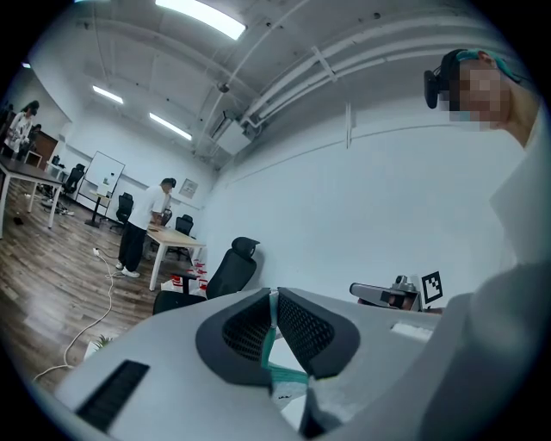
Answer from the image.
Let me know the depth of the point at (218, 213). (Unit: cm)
About 268.4 centimeters.
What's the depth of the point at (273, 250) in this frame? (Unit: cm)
About 109.5 centimeters.
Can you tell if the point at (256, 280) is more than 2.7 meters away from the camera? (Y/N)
N.
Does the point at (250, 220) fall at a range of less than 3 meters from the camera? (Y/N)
Y.
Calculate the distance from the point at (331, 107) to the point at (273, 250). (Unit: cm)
About 188.6 centimeters.
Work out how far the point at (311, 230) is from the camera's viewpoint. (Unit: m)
About 0.900 meters.
